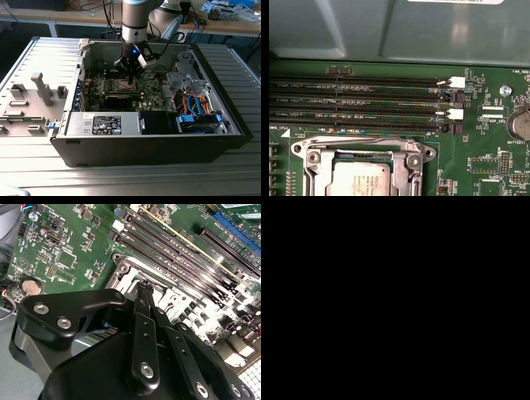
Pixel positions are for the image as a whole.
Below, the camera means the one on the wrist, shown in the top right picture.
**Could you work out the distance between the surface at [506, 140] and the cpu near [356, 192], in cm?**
Somewhere around 11.3 cm.

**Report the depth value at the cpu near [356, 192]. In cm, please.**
Around 17.5 cm.

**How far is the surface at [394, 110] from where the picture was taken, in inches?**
The camera is 7.3 in from the surface at [394, 110].

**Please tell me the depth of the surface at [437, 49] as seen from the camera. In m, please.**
0.156 m, roughly.

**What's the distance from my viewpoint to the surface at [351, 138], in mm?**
Estimated at 183 mm.

